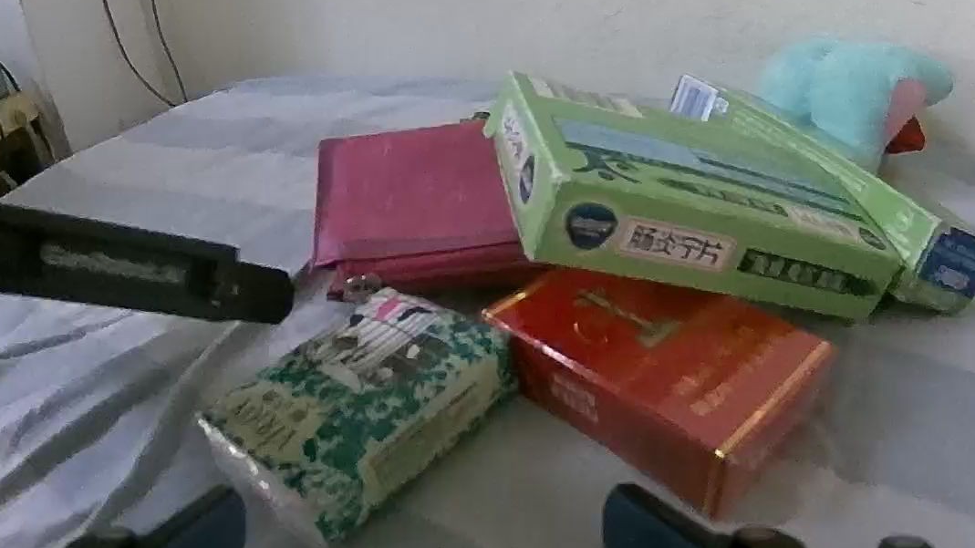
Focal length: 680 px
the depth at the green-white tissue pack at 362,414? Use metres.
0.169 metres, roughly.
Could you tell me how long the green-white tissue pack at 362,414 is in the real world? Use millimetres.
close to 76 millimetres
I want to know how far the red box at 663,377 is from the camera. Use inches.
About 6.5 inches.
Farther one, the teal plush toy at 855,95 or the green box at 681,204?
The teal plush toy is further.
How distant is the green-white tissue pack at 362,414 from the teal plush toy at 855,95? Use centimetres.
26.8 centimetres or so.
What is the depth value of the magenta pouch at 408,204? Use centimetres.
That's 23.9 centimetres.
